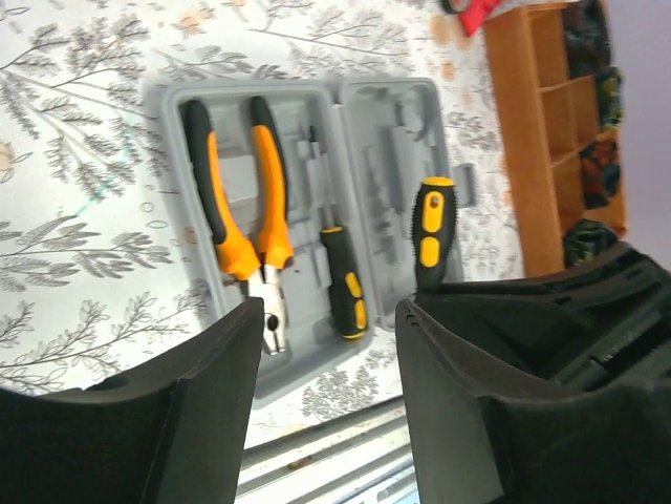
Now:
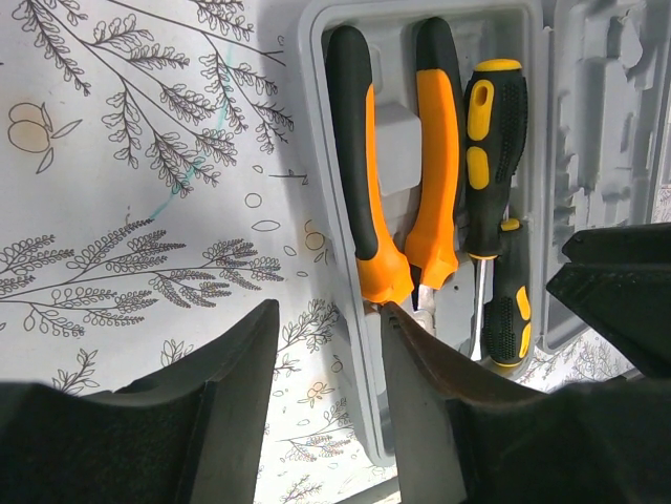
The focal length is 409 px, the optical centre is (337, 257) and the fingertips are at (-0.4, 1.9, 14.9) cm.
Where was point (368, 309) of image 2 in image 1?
[228, 281]
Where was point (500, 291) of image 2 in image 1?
[336, 277]
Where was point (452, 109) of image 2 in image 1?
[273, 149]
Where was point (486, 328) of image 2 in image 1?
[332, 307]
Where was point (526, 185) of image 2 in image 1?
[343, 203]
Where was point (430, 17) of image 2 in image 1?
[252, 96]
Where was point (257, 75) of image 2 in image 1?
[147, 130]
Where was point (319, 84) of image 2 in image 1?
[179, 132]
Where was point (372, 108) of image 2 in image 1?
[214, 146]
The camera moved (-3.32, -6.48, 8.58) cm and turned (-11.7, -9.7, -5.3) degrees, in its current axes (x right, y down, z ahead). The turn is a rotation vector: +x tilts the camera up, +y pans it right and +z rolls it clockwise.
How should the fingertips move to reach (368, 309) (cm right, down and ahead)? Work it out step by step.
In image 1: (228, 281)
Lens distortion: small
With the camera's turn undone = (228, 281) rotated by (11.7, 9.7, 5.3) degrees = (301, 191)
Shift in y = 191 − 309 = -118 px
Pixels from centre = 191 − 257 = -66 px
Depth = (focal length × move down − pixels from centre × move ahead) / shift = (409 × (-6.48) − (-66) × 8.58) / (-118) = (-2650.32 − (-566.28)) / (-118) = -2084.04 / (-118) = 17.7 cm
Right of the camera = (x − centre x) × depth / focal length = (368 − 337) × 17.7 / 409 = 1.3 cm
Down from the camera = (y − centre y) × depth / focal length = (309 − 257) × 17.7 / 409 = 2.3 cm
Offset = (right, down, depth) − fingertips = (1.3, 2.3, 17.7) − (-0.4, 1.9, 14.9) = (1.7, 0.4, 2.8) cm
Between the fingers? no
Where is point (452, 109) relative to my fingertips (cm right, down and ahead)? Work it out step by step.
In image 1: (273, 149)
Lens distortion: small
With the camera's turn undone = (273, 149) rotated by (11.7, 9.7, 5.3) degrees = (356, 52)
Shift in x = 356 − 452 = -96 px
Pixels from centre = 356 − 337 = 19 px
Depth = (focal length × move right − pixels from centre × move ahead) / shift = (409 × (-3.32) − 19 × 8.58) / (-96) = (-1357.88 − 163.02) / (-96) = -1520.9 / (-96) = 15.8 cm
Right of the camera = (x − centre x) × depth / focal length = (452 − 337) × 15.8 / 409 = 4.4 cm
Down from the camera = (y − centre y) × depth / focal length = (109 − 257) × 15.8 / 409 = -5.7 cm
Offset = (right, down, depth) − fingertips = (4.4, -5.7, 15.8) − (-0.4, 1.9, 14.9) = (4.8, -7.6, 0.9) cm
Between the fingers? no
